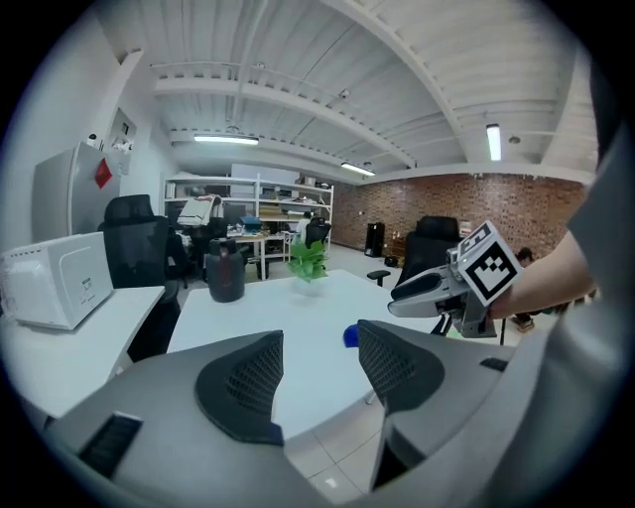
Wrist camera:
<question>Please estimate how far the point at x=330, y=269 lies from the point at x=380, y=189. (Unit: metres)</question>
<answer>3.26</answer>
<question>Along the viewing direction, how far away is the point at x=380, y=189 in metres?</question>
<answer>4.50</answer>
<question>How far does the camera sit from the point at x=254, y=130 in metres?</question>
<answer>2.45</answer>
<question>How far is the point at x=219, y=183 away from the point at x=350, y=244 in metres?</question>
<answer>4.66</answer>
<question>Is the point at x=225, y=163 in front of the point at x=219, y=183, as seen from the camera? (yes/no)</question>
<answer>no</answer>
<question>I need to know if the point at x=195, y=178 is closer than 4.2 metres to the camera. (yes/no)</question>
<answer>yes</answer>
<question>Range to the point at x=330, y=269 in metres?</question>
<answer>3.18</answer>
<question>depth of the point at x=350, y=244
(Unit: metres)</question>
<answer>5.72</answer>
